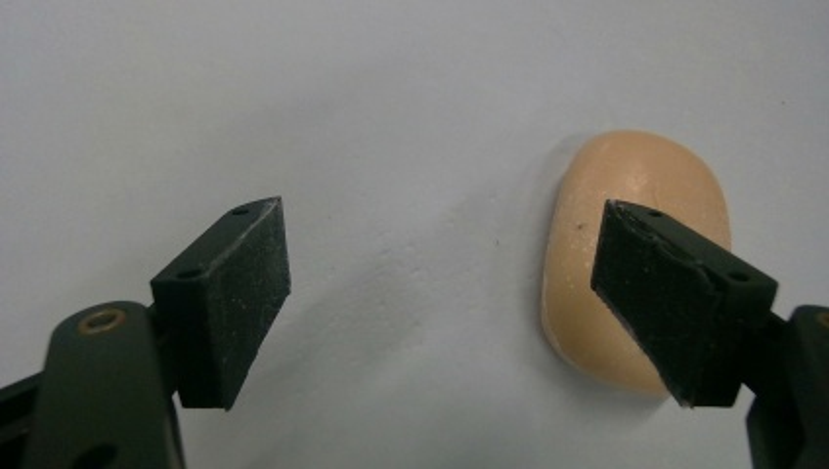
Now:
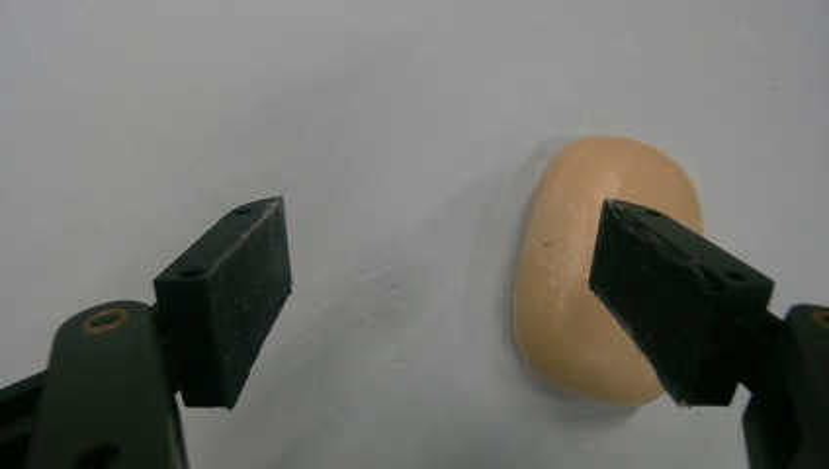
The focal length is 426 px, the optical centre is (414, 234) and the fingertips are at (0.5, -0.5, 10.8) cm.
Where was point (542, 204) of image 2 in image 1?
[573, 190]
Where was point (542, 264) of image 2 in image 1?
[575, 247]
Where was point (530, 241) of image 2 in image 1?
[561, 225]
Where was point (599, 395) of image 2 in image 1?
[631, 382]
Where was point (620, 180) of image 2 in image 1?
[648, 172]
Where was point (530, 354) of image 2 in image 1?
[561, 339]
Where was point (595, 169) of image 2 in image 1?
[623, 159]
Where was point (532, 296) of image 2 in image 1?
[564, 278]
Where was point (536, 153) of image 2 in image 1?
[560, 146]
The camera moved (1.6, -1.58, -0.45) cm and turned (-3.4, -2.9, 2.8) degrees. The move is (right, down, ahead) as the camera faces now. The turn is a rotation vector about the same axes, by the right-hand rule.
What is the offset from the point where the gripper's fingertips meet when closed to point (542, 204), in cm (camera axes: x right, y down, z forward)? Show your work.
Match in image 1: (573, 190)
Lens distortion: small
Without the rotation = (573, 190) rotated by (3.4, 2.9, -2.8) degrees = (596, 155)
Disparity in x = 596 - 542 = 54 px
Pixels from centre = 596 - 414 = 182 px
Depth = (focal length · move right - pixels from centre · move ahead) / disparity = (426 · 1.6 - 182 · (-0.45)) / 54 = (681.6 - (-81.9)) / 54 = 763.5 / 54 = 14.1 cm
Right of the camera = (x - centre x) · depth / focal length = (542 - 414) · 14.1 / 426 = 4.2 cm
Down from the camera = (y - centre y) · depth / focal length = (204 - 234) · 14.1 / 426 = -1.0 cm
Offset = (right, down, depth) - fingertips = (4.2, -1.0, 14.1) - (0.5, -0.5, 10.8) = (3.7, -0.5, 3.3) cm
Between the fingers? no
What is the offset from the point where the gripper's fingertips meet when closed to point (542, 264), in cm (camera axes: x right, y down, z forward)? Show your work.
Match in image 1: (575, 247)
Lens distortion: small
Without the rotation = (575, 247) rotated by (3.4, 2.9, -2.8) degrees = (600, 213)
Disparity in x = 600 - 542 = 58 px
Pixels from centre = 600 - 414 = 186 px
Depth = (focal length · move right - pixels from centre · move ahead) / disparity = (426 · 1.6 - 186 · (-0.45)) / 58 = (681.6 - (-83.7)) / 58 = 765.3 / 58 = 13.2 cm
Right of the camera = (x - centre x) · depth / focal length = (542 - 414) · 13.2 / 426 = 4.0 cm
Down from the camera = (y - centre y) · depth / focal length = (264 - 234) · 13.2 / 426 = 0.9 cm
Offset = (right, down, depth) - fingertips = (4.0, 0.9, 13.2) - (0.5, -0.5, 10.8) = (3.5, 1.4, 2.4) cm
Between the fingers? no
